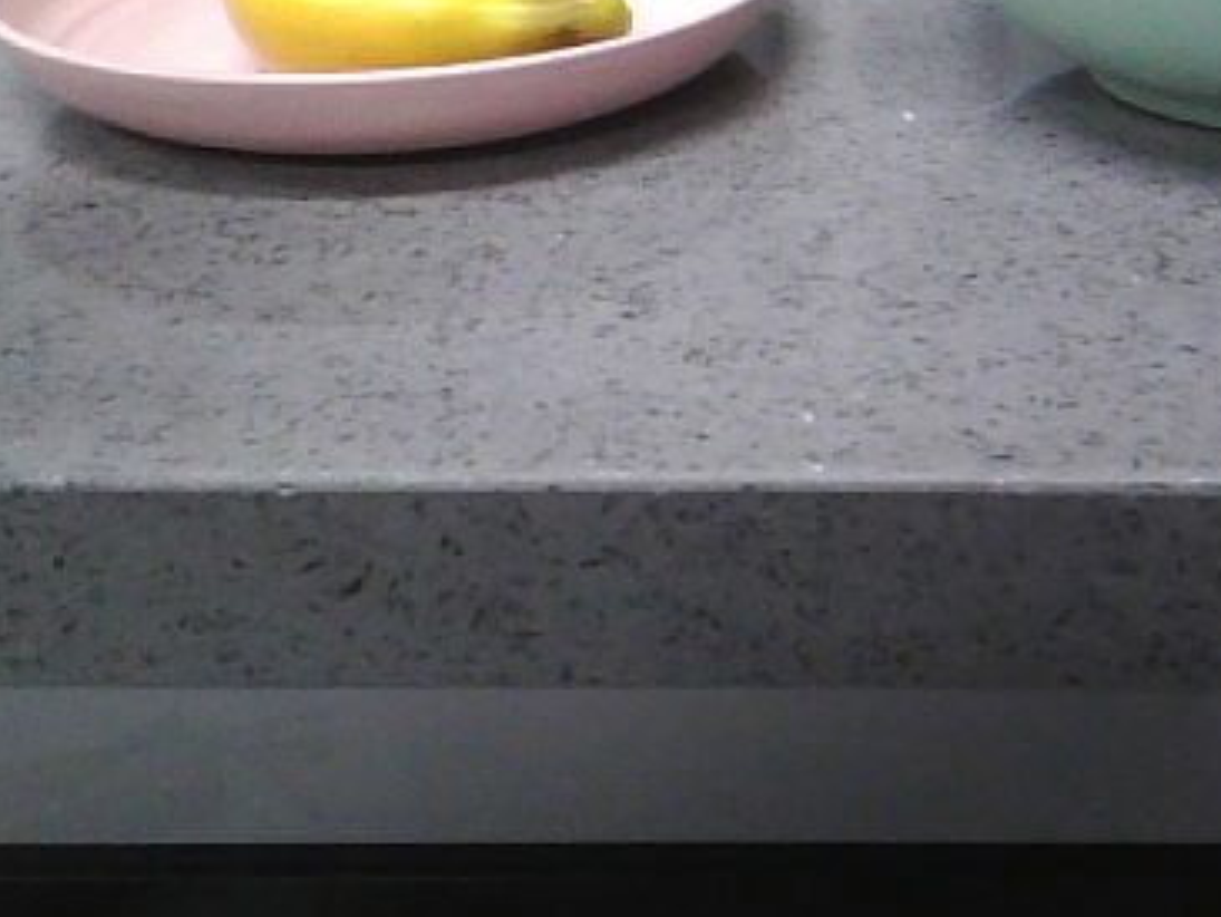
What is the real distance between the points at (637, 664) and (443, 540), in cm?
3.7
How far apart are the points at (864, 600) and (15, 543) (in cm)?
13.2
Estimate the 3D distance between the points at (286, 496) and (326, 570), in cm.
1.4
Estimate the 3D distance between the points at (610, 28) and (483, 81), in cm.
3.0
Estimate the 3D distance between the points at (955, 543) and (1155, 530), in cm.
3.1
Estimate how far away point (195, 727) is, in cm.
29.3
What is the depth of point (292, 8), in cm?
35.5
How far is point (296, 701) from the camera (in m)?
0.291
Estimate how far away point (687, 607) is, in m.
0.259
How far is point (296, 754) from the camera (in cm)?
29.5
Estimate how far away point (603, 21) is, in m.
0.349
